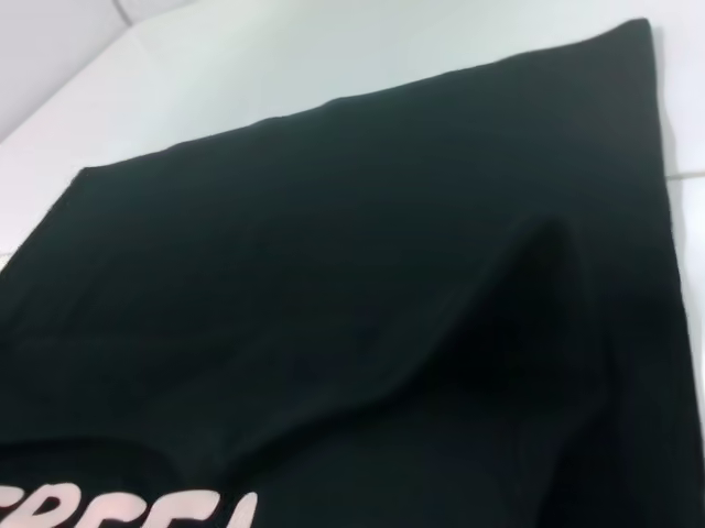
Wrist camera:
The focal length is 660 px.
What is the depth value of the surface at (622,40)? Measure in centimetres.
Around 45.8 cm.
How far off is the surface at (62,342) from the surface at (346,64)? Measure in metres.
Around 0.353 m.
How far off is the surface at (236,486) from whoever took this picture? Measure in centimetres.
Around 29.8 cm.
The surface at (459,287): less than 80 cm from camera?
Yes.
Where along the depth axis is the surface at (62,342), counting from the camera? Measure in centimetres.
Around 44.2 cm.
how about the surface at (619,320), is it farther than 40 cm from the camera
No.
